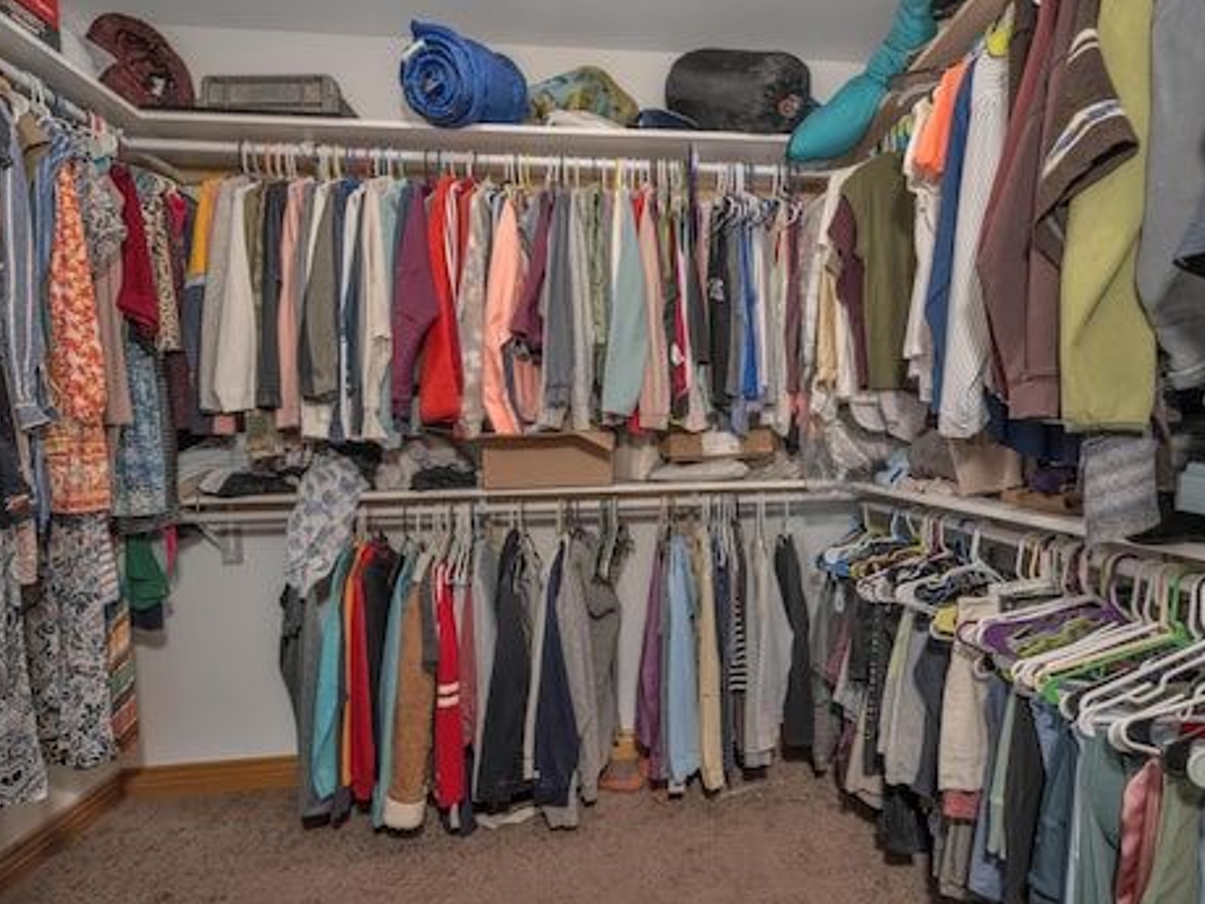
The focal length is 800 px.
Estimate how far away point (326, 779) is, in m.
2.399
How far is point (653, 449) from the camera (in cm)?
267.4
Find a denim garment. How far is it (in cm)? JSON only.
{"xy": [682, 669], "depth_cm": 253.7}
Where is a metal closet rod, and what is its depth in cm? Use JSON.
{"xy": [446, 158], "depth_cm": 249.8}
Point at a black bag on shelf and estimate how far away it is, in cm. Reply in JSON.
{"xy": [740, 90], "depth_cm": 254.3}
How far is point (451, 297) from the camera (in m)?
2.311
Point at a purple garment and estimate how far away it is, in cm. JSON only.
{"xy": [650, 672], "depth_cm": 257.9}
